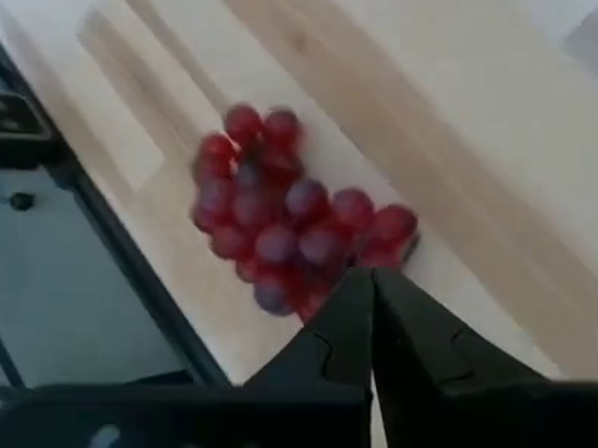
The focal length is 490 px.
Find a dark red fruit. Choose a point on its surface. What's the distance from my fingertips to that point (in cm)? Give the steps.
Where the fingertips would meet: pixel (373, 291), depth ~ 10.9 cm
Dark red fruit: pixel (243, 122), depth ~ 23.2 cm
Ahead = object depth - fingertip depth = 23.2 - 10.9 = 12.3 cm
Right of the fingertips ~ -4.9 cm
Down from the fingertips ~ -5.9 cm
Distance = sqrt(ahead**2 + right**2 + down**2) = sqrt(12.3**2 + (-4.9)**2 + (-5.9)**2) = 14.5 cm
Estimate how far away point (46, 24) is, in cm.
32.7
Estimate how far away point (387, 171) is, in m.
0.225
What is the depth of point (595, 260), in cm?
18.8
